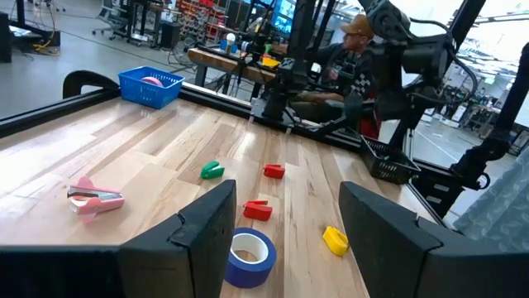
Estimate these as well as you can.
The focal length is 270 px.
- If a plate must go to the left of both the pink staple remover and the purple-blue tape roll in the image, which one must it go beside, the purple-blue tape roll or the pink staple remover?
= the pink staple remover
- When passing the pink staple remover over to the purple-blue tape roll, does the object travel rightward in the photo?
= yes
